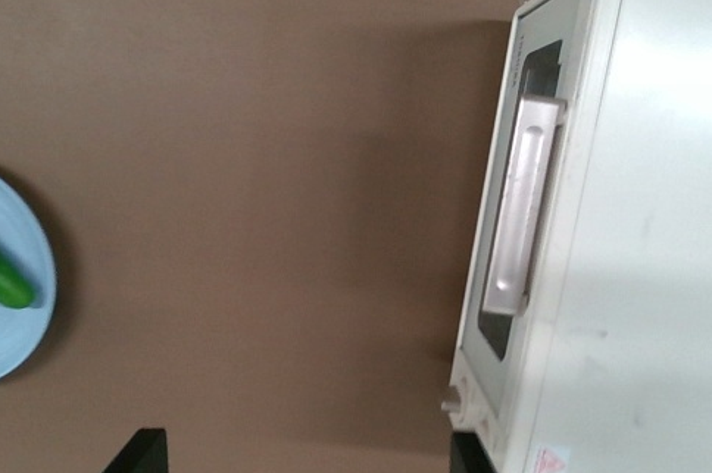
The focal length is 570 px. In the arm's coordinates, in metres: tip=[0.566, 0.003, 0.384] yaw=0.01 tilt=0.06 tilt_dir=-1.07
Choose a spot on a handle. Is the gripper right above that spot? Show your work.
Handle: pixel (539, 118)
Where the gripper would land: (334, 229)
Gap right in the picture: about 0.124 m
Gap up in the picture: about 0.093 m
Picture right, in the arm's axes = (cos(yaw), sin(yaw)) = (cos(0.01), sin(0.01)) = (1.000, 0.010)
Picture up, in the arm's axes = (-sin(yaw), cos(yaw)) = (-0.010, 1.000)
Move = gap right * picture right + gap up * picture up = 0.124 * (1.000, 0.010) + 0.093 * (-0.010, 1.000) = (0.123, 0.094) m
Goal = tip + move = (0.566, 0.003) + (0.123, 0.094) = (0.689, 0.097) m
Distance to move = sqrt(0.123^2 + 0.094^2) = 0.155 m
Lined up (within 0.02 m)? 0.155 >= 0.02, so no
